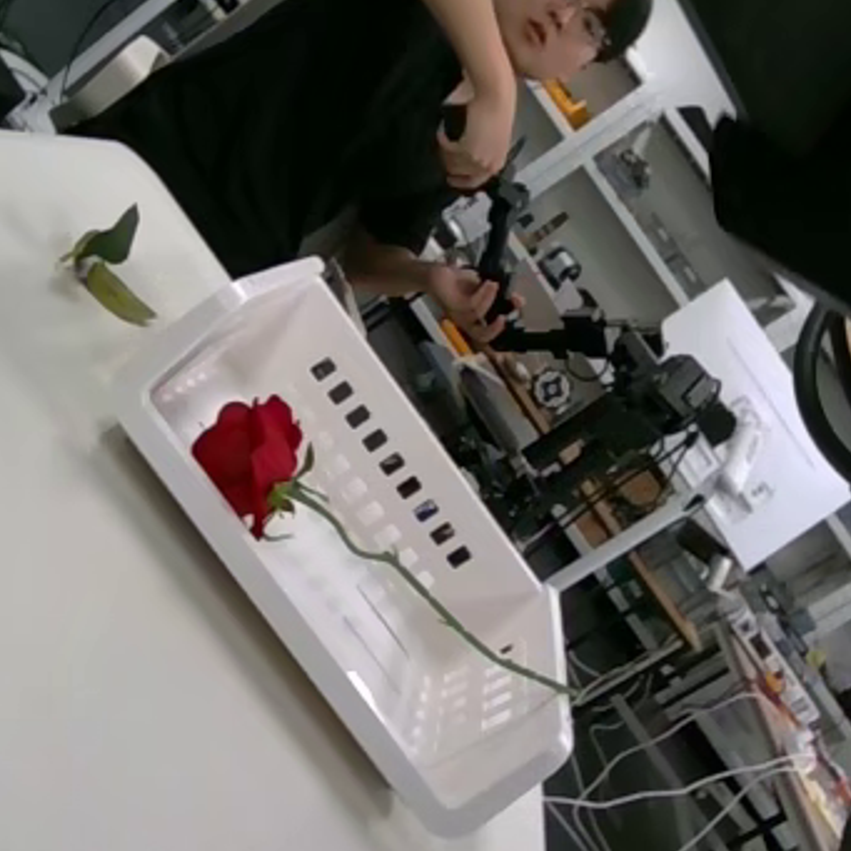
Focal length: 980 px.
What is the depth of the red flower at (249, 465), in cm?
65.0
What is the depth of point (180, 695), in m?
0.510
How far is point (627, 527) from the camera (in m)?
2.626
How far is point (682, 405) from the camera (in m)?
1.111
